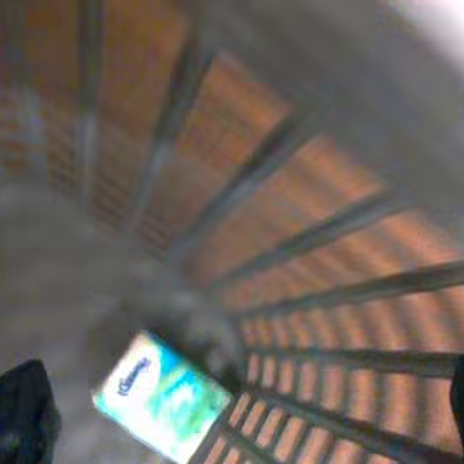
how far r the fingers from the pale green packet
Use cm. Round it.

20

